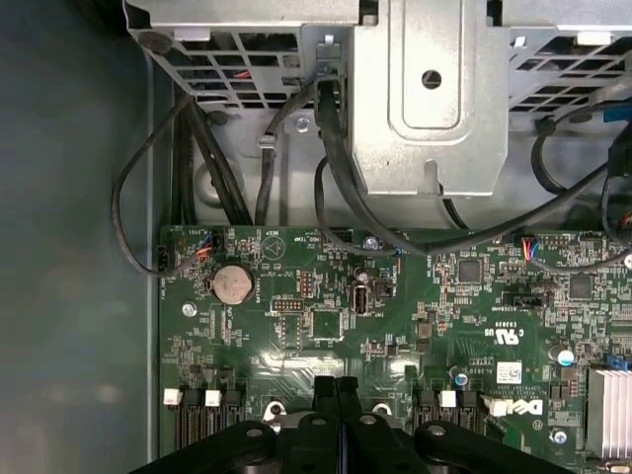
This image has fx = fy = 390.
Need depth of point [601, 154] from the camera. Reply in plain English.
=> Estimated at 8.4 inches.
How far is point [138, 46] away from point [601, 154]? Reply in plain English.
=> Around 9.8 inches.
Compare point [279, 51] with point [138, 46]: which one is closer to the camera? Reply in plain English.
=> That's point [279, 51].
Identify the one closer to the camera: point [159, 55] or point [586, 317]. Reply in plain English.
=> Point [159, 55], by the look of it.
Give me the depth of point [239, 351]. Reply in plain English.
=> Close to 8.1 inches.
